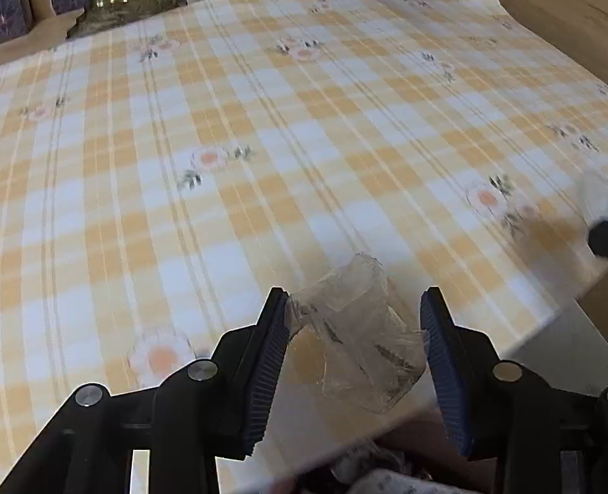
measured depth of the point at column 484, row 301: 24.1 cm
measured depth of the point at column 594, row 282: 25.2 cm
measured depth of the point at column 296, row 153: 31.4 cm
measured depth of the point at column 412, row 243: 26.7 cm
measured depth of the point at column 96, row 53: 40.8 cm
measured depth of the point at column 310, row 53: 42.5 cm
